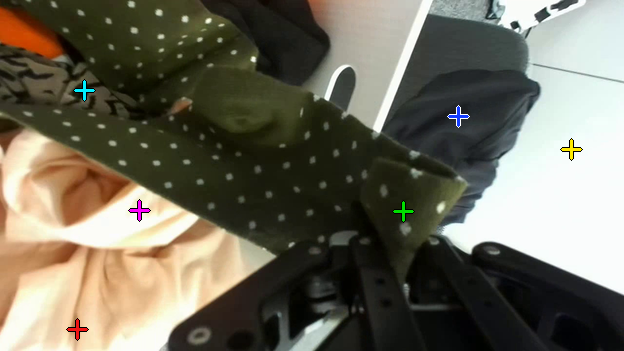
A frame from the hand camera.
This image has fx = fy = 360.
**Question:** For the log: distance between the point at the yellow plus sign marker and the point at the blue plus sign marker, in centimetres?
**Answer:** 159.0 centimeters

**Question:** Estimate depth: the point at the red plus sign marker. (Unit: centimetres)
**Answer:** 21.9 centimeters

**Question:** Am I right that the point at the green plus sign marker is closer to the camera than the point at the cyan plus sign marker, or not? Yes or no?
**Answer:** Yes

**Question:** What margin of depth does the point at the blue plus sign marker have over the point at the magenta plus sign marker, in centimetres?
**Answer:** 13.9 centimeters

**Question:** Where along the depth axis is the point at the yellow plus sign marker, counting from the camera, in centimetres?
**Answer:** 159.5 centimeters

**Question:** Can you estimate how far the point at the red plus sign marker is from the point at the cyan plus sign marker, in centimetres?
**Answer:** 14.7 centimeters

